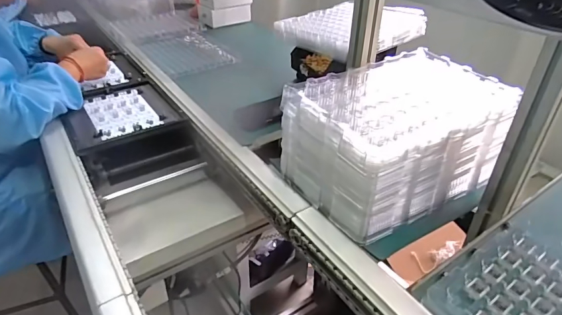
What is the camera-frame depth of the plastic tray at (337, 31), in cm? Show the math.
Edges: (293, 44), (423, 10)
Physical size parallel to the image plane ~ 32.3 cm
Size in pixels = sqrt((423 - 293)**2 + (44 - 10)**2) = 134 px
Focal length ~ 380 px
Depth = focal length * physical size / size in pixels = 380 * 32.3 / 134 = 91.6 cm
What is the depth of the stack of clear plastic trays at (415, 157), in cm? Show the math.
Edges: (280, 108), (517, 108)
Physical size parallel to the image plane ~ 40.0 cm
Size in pixels = 517 - 280 = 237 px
Depth = focal length * physical size / size in pixels = 380 * 40.0 / 237 = 64.1 cm
